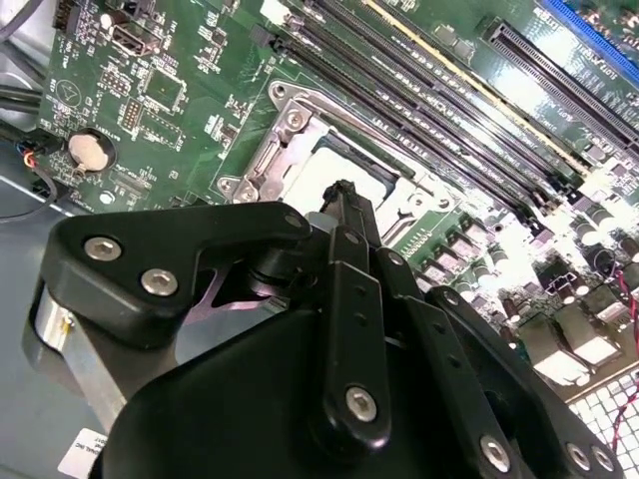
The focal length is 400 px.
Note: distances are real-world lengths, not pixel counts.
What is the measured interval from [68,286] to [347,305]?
54mm

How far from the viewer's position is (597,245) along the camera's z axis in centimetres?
19.9

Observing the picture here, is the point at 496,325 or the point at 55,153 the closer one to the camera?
the point at 55,153

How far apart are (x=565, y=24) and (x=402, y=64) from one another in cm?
6.2

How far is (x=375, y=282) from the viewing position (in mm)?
102

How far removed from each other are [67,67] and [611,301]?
0.952ft

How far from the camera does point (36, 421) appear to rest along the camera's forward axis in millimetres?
146

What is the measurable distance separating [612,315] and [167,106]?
247 mm

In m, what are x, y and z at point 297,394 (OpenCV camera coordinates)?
(-0.004, 0.028, 0.070)

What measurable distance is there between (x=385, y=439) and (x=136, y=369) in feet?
0.15

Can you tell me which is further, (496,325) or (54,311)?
(496,325)

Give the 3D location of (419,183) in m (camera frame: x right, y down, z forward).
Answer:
(0.049, -0.025, 0.189)

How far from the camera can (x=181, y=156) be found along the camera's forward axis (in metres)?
0.20

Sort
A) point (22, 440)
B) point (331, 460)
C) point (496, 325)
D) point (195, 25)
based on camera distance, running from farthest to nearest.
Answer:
point (496, 325) → point (195, 25) → point (22, 440) → point (331, 460)

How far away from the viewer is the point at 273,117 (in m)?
0.18

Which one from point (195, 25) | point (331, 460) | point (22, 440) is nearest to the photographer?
point (331, 460)

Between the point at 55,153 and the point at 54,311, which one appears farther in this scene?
the point at 55,153

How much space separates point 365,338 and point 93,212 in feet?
0.67

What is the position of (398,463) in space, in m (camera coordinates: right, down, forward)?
(0.014, 0.038, 0.066)

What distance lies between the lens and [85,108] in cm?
19.2

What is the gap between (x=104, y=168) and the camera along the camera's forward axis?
7.98 inches

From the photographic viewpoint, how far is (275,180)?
19.3 cm

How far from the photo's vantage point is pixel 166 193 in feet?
0.70
